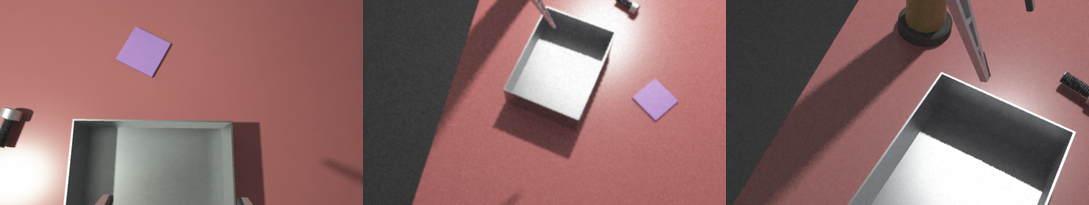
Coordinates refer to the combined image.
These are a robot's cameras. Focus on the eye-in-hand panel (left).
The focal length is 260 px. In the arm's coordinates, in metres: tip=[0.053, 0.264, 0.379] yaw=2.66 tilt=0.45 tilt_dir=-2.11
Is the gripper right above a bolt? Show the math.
Bolt: at (8, 123)
Spot straight below the gripper: (170, 175)
Offset right in the picture: about -0.276 m
Offset up in the picture: about 0.078 m
Picture right, in the arm's axes = (cos(yaw), sin(yaw)) = (cos(2.66), sin(2.66)) = (-0.886, 0.463)
Picture up, in the arm's axes = (-sin(yaw), cos(yaw)) = (-0.463, -0.886)
Move = offset right * picture right + offset up * picture up = -0.276 * (-0.886, 0.463) + 0.078 * (-0.463, -0.886) = (0.208, -0.197) m
Target = tip + move = (0.053, 0.264) + (0.208, -0.197) = (0.261, 0.067) m
Length of the move = sqrt(0.208^2 + (-0.197)^2) = 0.286 m
Lined up (within 0.02 m)? 0.286 >= 0.02, so no
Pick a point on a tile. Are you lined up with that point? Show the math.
Tile: at (143, 51)
Spot straight below the gripper: (170, 175)
Offset right in the picture: about -0.060 m
Offset up in the picture: about 0.225 m
Picture right, in the arm's axes = (cos(yaw), sin(yaw)) = (cos(2.66), sin(2.66)) = (-0.886, 0.463)
Picture up, in the arm's axes = (-sin(yaw), cos(yaw)) = (-0.463, -0.886)
Move = offset right * picture right + offset up * picture up = -0.060 * (-0.886, 0.463) + 0.225 * (-0.463, -0.886) = (-0.051, -0.227) m
Target = tip + move = (0.053, 0.264) + (-0.051, -0.227) = (0.002, 0.037) m
Length of the move = sqrt((-0.051)^2 + (-0.227)^2) = 0.233 m
Lined up (within 0.02 m)? 0.233 >= 0.02, so no
